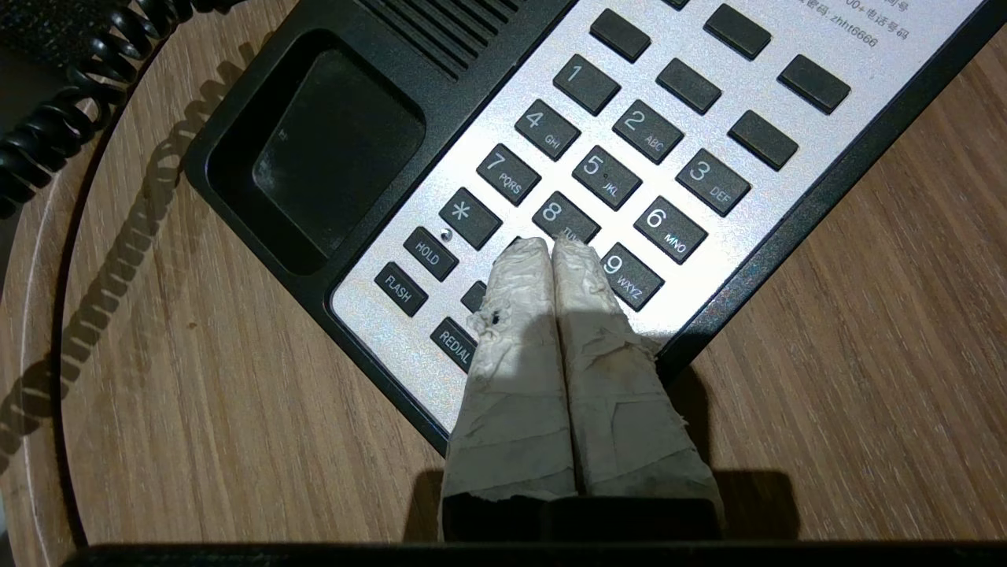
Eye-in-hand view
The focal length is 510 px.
**Question:** Jaw opening for the keys in centimeters? Reply in plain English.
**Answer:** Approximately 1.0 centimeters.

**Question:** Determine the length of the keys. Use centimeters. Reply in plain English.
**Answer:** 1.5 centimeters end to end.

**Question:** Give the depth of the keys relative to the camera. Use centimeters. Reply in plain English.
**Answer:** Close to 12.8 centimeters.

